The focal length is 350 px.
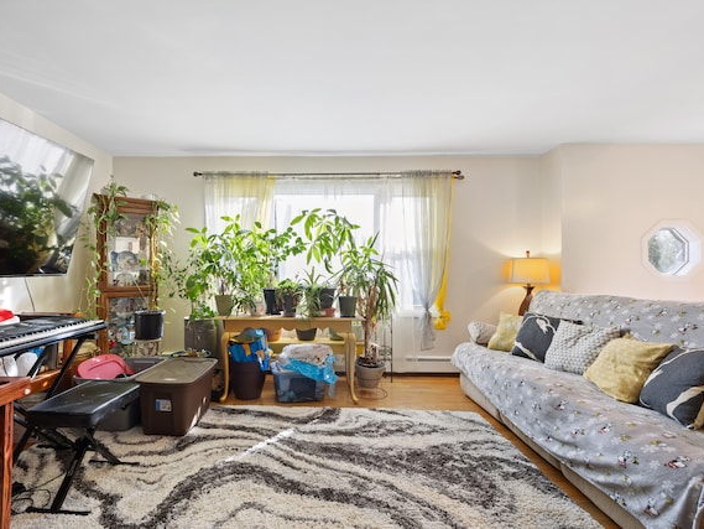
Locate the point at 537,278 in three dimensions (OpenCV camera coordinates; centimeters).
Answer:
(176, 13, 333)

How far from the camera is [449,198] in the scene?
11.8ft

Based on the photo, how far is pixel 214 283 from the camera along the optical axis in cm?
332

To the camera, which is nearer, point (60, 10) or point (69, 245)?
point (60, 10)

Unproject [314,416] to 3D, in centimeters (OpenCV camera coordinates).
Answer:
(-27, 109, 252)

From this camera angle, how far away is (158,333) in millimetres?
2993

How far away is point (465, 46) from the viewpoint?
1.89 m

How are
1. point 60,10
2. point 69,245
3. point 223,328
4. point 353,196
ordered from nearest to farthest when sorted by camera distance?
point 60,10 < point 69,245 < point 223,328 < point 353,196

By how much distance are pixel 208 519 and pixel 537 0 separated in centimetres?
266

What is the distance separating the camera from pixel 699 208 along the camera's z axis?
334 cm

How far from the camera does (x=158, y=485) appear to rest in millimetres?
1699

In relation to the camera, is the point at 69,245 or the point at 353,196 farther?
the point at 353,196

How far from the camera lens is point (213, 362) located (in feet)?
8.46

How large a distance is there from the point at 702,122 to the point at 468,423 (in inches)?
121

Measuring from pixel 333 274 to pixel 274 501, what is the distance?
1883 mm

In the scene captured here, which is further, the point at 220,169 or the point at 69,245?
the point at 220,169

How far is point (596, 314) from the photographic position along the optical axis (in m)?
2.45

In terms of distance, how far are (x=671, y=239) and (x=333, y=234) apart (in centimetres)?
330

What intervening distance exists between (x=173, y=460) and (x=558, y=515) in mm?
1901

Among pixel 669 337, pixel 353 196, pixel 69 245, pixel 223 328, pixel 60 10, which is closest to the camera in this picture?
pixel 60 10

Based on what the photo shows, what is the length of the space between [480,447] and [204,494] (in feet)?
4.98

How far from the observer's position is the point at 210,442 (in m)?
2.11

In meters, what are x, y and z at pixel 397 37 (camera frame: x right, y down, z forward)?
(0.24, -1.17, 1.82)
